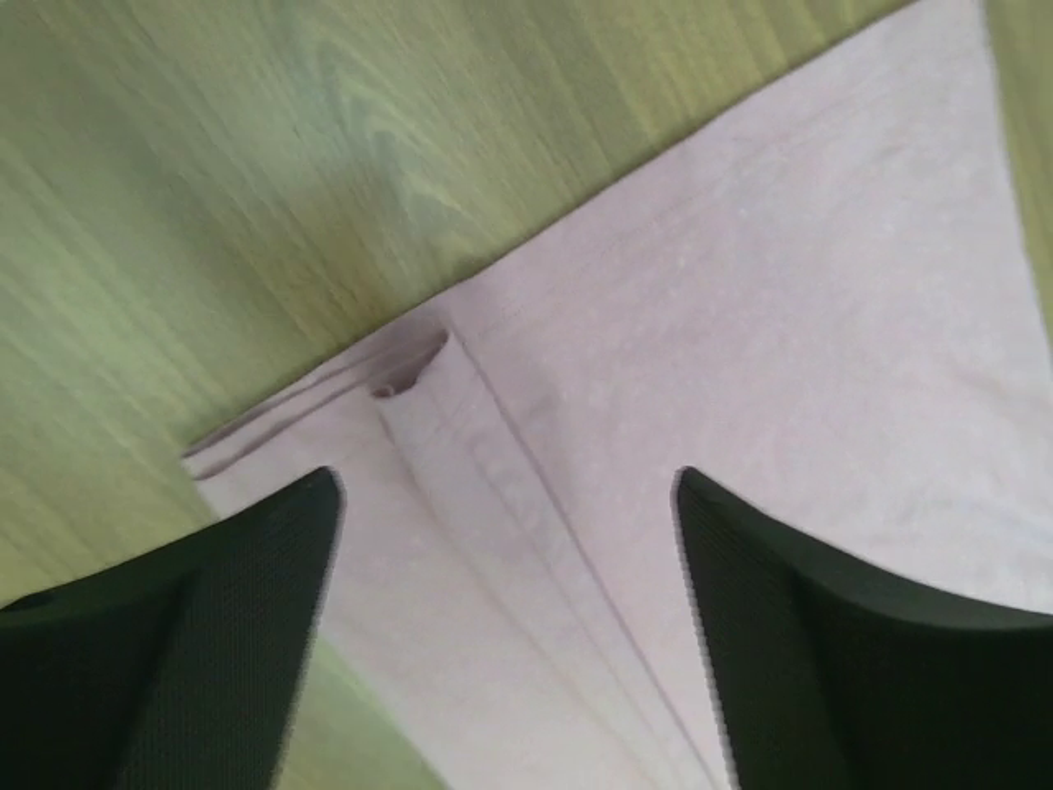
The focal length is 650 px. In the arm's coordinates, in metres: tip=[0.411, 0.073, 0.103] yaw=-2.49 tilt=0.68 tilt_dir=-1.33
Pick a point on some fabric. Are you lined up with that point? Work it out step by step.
Fabric: at (792, 311)
Where the gripper would land, going straight down: (438, 395)
Offset right in the image ≈ 0.146 m
Offset up in the image ≈ 0.025 m
Image right, in the arm's axes = (cos(yaw), sin(yaw)) = (cos(-2.49), sin(-2.49)) = (-0.795, -0.606)
Image up, in the arm's axes = (-sin(yaw), cos(yaw)) = (0.606, -0.795)
Move = offset right · image right + offset up · image up = 0.146 · (-0.795, -0.606) + 0.025 · (0.606, -0.795) = (-0.101, -0.108) m
Goal = tip + move = (0.411, 0.073) + (-0.101, -0.108) = (0.310, -0.035) m
Length of the move = √((-0.101)² + (-0.108)²) = 0.148 m
Lined up (within 0.02 m)? 0.148 ≥ 0.02, so no
